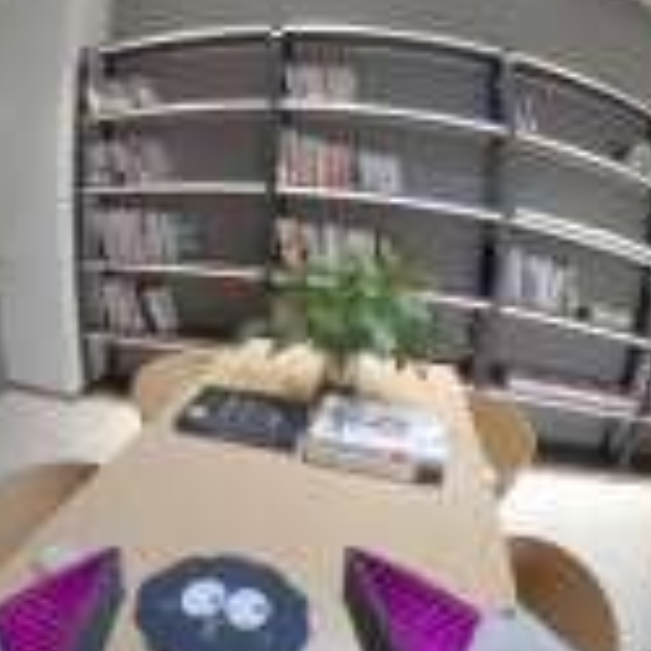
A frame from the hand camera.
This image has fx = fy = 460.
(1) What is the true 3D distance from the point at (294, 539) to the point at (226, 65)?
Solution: approximately 2.40 m
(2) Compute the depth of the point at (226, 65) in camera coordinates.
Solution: approximately 2.18 m
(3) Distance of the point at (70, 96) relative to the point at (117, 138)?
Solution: approximately 0.42 m
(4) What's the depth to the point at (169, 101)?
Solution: approximately 2.27 m
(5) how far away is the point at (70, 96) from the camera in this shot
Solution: approximately 1.99 m
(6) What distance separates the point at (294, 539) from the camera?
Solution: approximately 0.62 m
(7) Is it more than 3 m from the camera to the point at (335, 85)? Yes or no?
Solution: no
